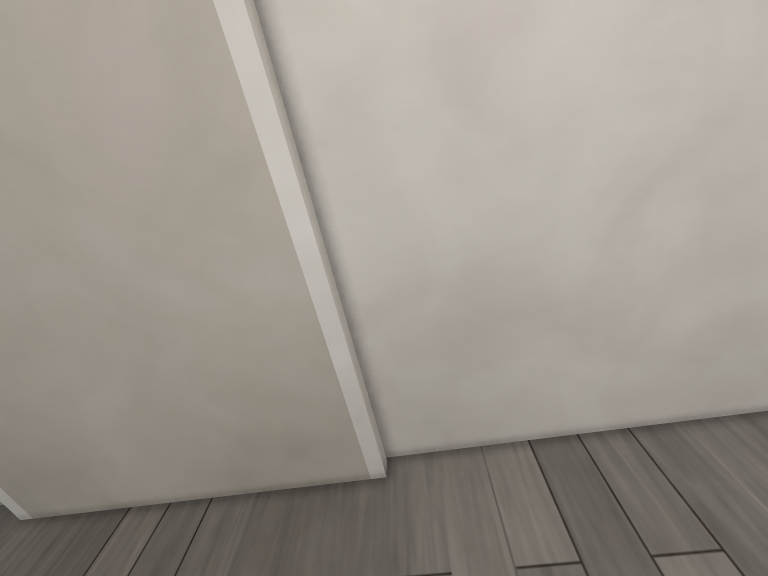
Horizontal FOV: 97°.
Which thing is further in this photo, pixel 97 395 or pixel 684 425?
pixel 684 425

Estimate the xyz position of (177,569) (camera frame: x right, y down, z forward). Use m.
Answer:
(-0.574, 0.783, 0.941)

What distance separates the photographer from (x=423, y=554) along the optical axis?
855mm

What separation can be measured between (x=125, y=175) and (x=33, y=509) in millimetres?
1303

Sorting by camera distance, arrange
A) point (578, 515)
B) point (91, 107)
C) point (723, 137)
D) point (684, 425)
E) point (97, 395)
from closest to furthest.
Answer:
point (91, 107) → point (723, 137) → point (578, 515) → point (97, 395) → point (684, 425)

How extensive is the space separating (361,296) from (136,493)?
40.87 inches

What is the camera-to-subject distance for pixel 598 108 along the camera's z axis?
677 millimetres

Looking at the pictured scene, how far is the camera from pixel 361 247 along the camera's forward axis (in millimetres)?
811

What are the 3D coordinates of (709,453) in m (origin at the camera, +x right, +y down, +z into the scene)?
(0.898, 0.457, 0.934)

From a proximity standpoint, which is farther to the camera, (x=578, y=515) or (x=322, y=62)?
(x=578, y=515)

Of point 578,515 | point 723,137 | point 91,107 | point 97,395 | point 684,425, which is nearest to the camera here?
point 91,107

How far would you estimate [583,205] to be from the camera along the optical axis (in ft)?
2.492

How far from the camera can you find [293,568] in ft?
2.905

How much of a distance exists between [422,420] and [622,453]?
0.580 m

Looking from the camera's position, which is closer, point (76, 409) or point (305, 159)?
point (305, 159)

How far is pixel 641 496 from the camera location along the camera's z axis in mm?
873

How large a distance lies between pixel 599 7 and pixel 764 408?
3.955 ft

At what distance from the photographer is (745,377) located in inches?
37.71

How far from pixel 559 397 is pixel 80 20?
4.466 ft

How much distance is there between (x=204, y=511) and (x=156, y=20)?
50.72 inches

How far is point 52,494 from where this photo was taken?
3.711 feet

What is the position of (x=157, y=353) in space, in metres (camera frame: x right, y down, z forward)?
(-0.583, 0.169, 0.871)

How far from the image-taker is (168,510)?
111.3 centimetres
